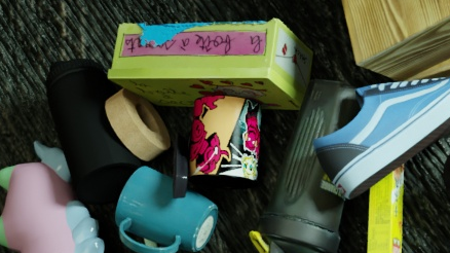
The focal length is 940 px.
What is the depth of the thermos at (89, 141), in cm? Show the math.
Opposite edges: (72, 60), (113, 203)
True span across the line of sight: about 19.1 cm
Apparent span = sqrt((113 - 72)^2 + (203 - 60)^2) = 149 px
Depth = focal length * true span / apparent span = 940 * 19.1 / 149 = 120.5 cm
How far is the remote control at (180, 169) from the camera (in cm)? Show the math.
Opposite edges: (176, 132), (177, 198)
True span across the line of sight: about 8.0 cm
Apparent span = sqrt((177 - 176)^2 + (198 - 132)^2) = 66 px
Depth = focal length * true span / apparent span = 940 * 8.0 / 66 = 113.9 cm
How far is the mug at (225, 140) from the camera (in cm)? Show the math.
Opposite edges: (225, 95), (225, 186)
True span across the line of sight: about 11.1 cm
Apparent span = 186 - 95 = 91 px
Depth = focal length * true span / apparent span = 940 * 11.1 / 91 = 114.7 cm
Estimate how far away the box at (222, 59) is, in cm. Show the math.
Opposite edges: (111, 60), (312, 65)
True span across the line of sight: about 24.3 cm
Apparent span = sqrt((312 - 111)^2 + (65 - 60)^2) = 201 px
Depth = focal length * true span / apparent span = 940 * 24.3 / 201 = 113.6 cm
